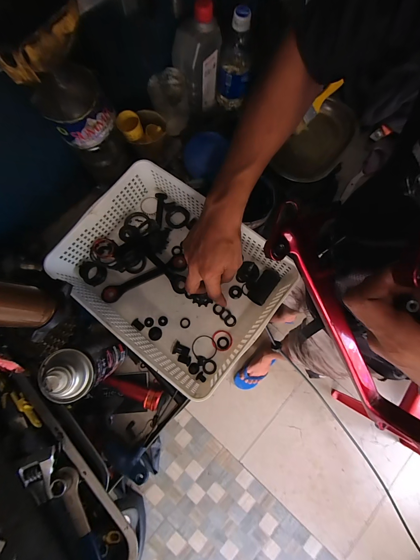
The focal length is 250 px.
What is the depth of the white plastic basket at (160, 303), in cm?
41.4
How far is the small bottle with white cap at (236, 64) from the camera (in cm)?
48.2
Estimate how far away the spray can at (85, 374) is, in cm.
33.5
